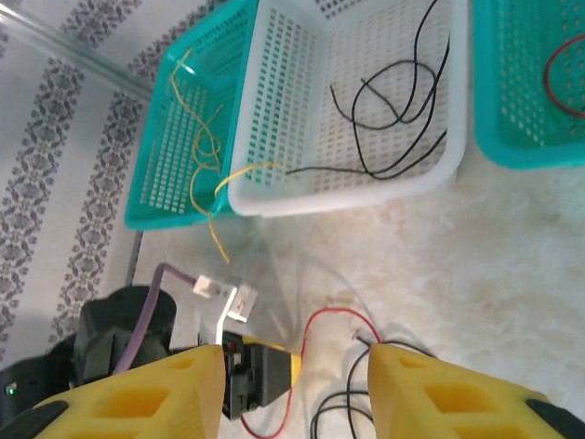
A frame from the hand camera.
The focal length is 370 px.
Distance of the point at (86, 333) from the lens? Approx. 26.6 cm.
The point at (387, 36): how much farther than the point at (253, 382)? Approx. 10.8 cm.
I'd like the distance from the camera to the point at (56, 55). Approx. 74.2 cm.
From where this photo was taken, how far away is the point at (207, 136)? Approx. 68.3 cm.
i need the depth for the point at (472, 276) Approx. 33.0 cm.
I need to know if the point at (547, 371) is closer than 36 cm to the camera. Yes.
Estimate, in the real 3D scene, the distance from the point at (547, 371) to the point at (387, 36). Approx. 40.2 cm.
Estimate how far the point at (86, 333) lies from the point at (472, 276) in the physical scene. Approx. 32.4 cm.
